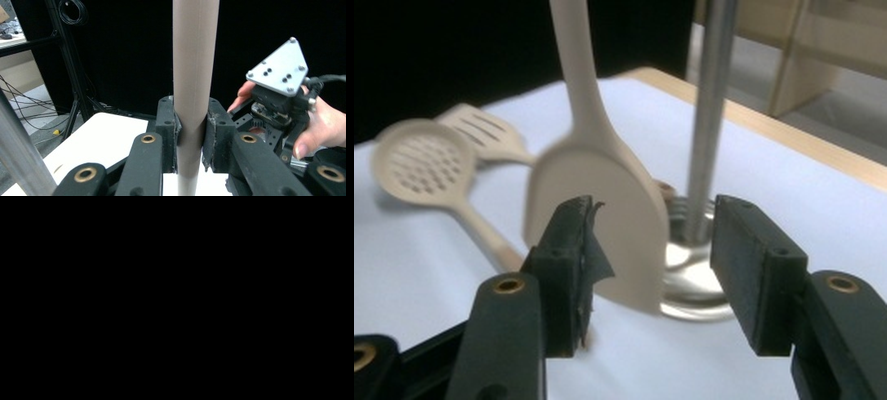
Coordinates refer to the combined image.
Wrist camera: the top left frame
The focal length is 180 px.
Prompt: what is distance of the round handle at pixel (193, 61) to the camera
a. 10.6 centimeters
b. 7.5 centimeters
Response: b

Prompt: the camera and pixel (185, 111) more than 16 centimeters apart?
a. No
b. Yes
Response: a

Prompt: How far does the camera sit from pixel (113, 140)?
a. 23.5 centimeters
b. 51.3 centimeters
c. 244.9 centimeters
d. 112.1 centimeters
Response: b

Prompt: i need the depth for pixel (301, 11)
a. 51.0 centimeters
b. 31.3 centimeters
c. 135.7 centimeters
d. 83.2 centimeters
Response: d

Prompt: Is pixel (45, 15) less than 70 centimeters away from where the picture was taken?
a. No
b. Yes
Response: a

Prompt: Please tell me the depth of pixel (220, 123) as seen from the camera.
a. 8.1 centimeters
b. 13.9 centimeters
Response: a

